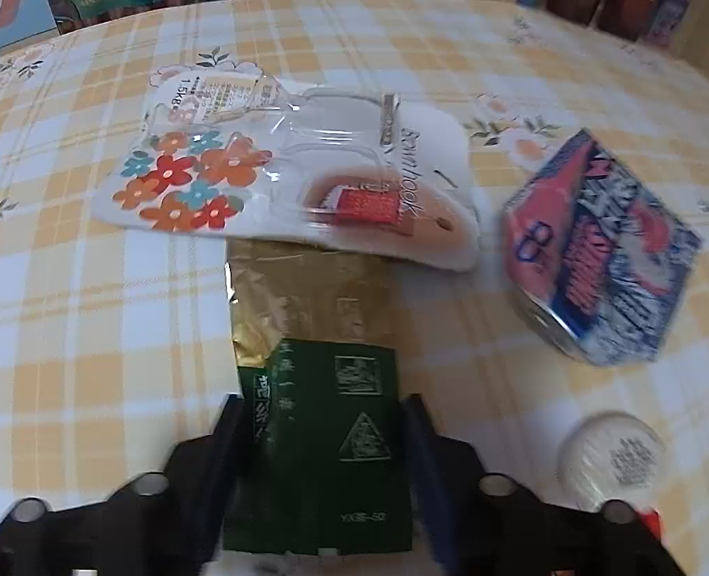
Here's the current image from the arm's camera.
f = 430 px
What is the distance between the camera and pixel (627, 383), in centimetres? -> 15.3 centimetres
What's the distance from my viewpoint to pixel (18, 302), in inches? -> 5.4 inches
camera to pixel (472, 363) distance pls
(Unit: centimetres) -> 14.9 centimetres
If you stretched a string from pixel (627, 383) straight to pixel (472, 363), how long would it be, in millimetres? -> 76 millimetres
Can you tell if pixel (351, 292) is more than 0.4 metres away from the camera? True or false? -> false
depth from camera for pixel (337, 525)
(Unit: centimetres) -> 9.8 centimetres
